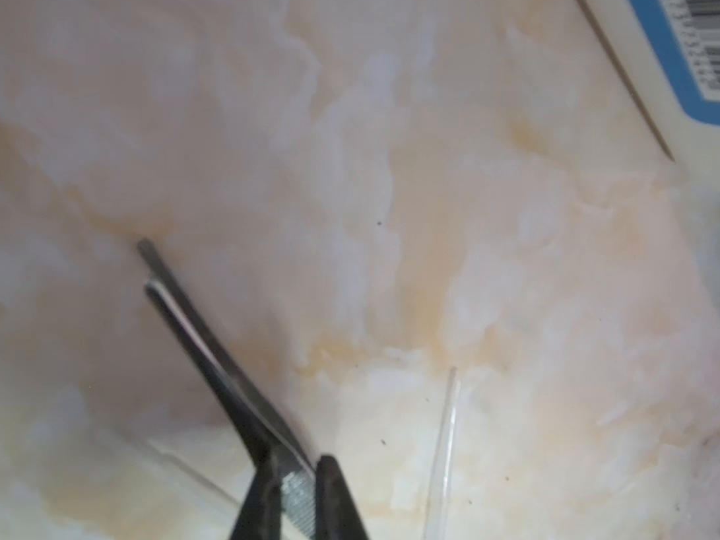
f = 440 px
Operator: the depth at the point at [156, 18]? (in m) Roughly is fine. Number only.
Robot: 0.07
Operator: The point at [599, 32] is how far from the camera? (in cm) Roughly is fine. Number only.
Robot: 12
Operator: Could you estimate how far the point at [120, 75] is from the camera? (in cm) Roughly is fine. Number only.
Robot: 7
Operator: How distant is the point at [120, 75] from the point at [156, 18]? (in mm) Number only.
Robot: 11
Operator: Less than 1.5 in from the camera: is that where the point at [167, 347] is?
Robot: no
